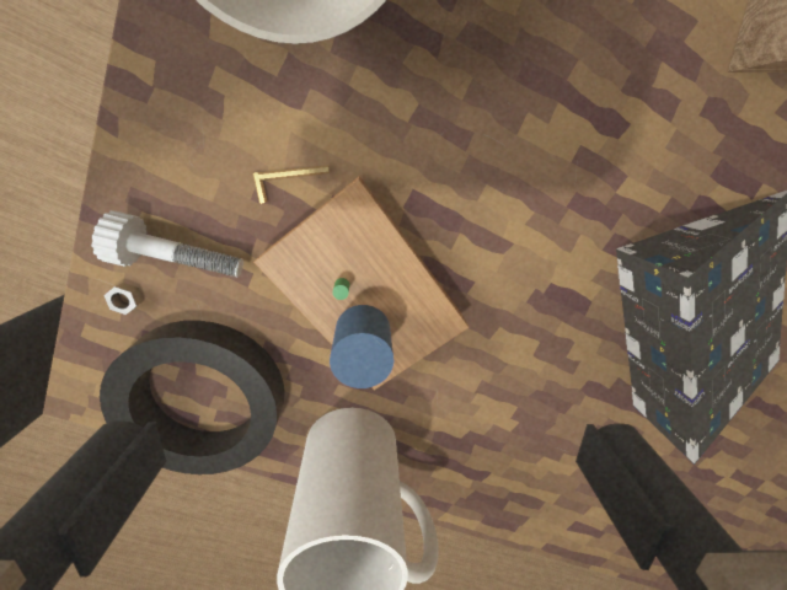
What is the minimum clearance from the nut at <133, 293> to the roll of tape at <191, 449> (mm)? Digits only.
17
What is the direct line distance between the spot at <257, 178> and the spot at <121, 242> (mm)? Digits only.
79
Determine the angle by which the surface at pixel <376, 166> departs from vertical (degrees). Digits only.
90
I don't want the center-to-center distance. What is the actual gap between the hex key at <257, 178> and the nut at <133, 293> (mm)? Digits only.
97
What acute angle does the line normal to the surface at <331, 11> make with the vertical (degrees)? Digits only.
58
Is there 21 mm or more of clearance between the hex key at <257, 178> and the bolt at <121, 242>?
yes
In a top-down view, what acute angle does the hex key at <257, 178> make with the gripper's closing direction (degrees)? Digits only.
8
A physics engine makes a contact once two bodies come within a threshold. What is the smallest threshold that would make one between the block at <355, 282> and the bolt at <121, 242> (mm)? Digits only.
9
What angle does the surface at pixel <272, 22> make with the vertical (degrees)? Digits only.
31
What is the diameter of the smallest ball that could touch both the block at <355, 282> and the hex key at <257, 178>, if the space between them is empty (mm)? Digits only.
11
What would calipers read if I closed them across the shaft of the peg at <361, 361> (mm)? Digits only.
34
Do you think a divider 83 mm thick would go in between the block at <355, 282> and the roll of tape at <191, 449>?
no
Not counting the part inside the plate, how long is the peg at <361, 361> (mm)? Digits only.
37
